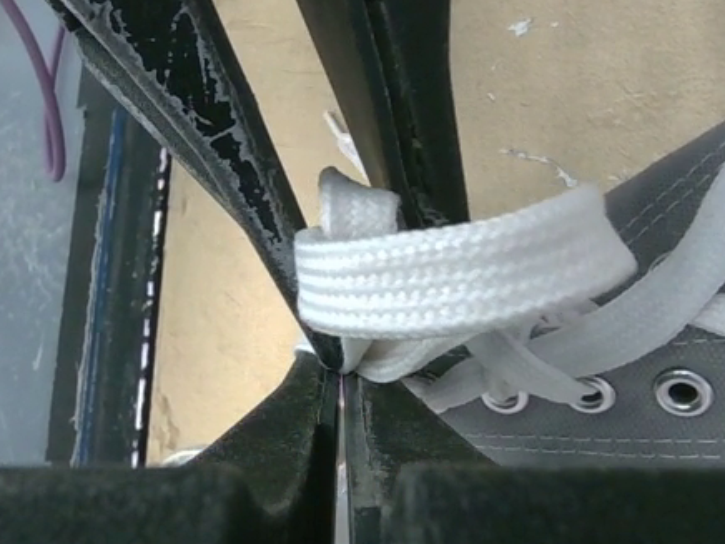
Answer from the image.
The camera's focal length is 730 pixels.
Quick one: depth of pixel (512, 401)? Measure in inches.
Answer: 5.4
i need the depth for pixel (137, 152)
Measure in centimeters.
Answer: 41.5
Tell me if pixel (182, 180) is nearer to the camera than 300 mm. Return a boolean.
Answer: false
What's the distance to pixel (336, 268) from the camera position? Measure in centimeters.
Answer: 9.4
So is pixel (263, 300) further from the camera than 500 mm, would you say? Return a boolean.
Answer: false
